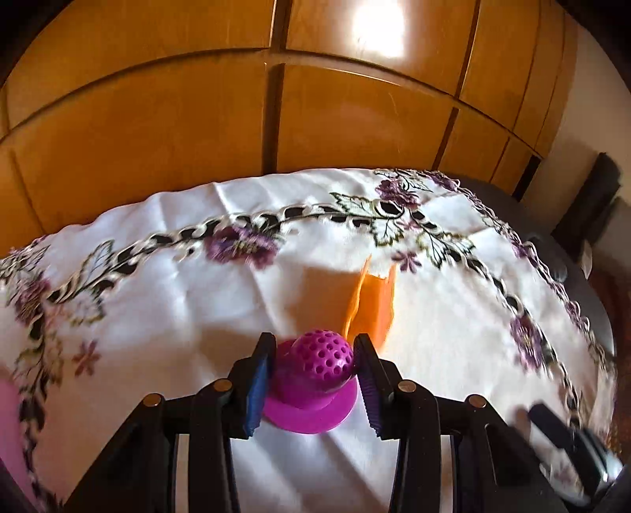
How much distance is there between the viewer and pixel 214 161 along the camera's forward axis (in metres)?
0.28

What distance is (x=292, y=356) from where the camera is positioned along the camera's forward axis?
9.5 centimetres

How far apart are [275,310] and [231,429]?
0.09m

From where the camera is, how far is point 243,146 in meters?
0.28

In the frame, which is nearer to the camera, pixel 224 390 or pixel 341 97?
pixel 224 390

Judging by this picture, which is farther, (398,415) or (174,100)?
(174,100)

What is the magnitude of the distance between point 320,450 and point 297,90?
0.37 m

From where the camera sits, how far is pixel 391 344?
0.487 feet

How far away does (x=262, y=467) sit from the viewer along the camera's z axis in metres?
0.09

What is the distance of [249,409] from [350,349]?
5.0 cm

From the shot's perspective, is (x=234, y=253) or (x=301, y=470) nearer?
(x=301, y=470)

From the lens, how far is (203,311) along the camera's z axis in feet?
0.46

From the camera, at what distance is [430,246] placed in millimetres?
225

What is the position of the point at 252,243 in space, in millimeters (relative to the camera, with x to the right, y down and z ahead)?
(-49, -26, 191)

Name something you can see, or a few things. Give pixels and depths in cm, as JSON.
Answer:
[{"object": "tablecloth", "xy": [166, 324], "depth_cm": 13.0}, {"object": "knobbed toy", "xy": [312, 379], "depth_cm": 9.0}, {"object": "clip", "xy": [371, 304], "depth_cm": 15.4}]

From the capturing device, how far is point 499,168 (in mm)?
604

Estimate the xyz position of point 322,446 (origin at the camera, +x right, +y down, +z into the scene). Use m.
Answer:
(0.004, 0.085, 0.100)

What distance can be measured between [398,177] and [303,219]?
0.20 meters
